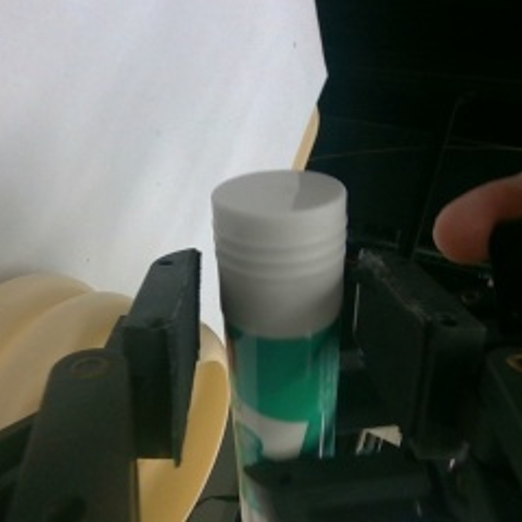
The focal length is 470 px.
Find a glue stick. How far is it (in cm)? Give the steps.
Position in the image: (279, 207)
Opposite edges: (227, 322), (338, 314)
Span in the image = √((338 − 227)² + (322 − 314)²) = 111 px
True span ≈ 2.3 cm
Distance = focal length × true span / span in the image = 470 × 2.3 / 111 = 9.7 cm
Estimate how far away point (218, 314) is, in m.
0.42
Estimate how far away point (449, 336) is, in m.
0.07
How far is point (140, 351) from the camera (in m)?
0.07
